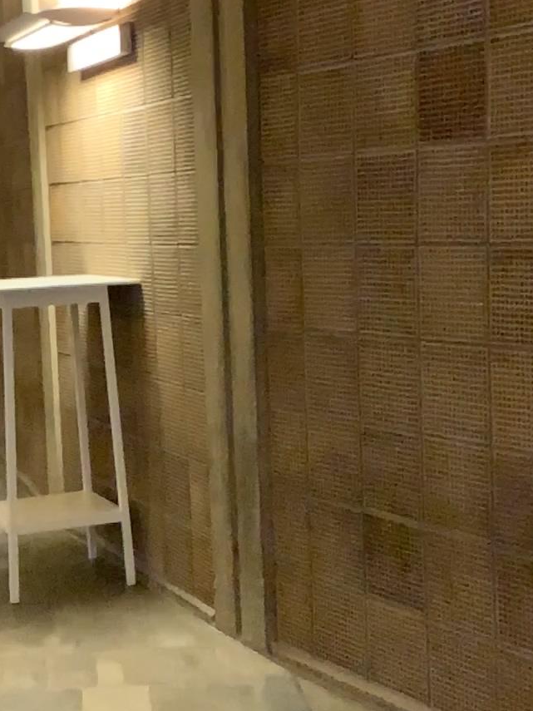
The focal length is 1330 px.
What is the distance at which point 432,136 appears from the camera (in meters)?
3.45

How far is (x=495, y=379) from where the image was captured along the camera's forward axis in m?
3.34

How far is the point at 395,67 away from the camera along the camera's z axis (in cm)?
354

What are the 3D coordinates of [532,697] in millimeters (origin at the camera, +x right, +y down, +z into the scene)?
(648, 836, 3329)

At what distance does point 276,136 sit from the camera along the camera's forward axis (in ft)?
13.2

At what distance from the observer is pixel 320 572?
4.03 meters

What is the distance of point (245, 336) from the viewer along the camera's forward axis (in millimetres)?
4185

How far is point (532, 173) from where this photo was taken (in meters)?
3.18

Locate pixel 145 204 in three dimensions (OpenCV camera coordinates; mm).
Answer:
(-437, -546, 4793)

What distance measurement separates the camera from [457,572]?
3525mm

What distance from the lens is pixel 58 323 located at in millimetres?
4843

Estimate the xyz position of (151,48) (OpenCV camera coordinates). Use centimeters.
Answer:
(-40, -108, 467)
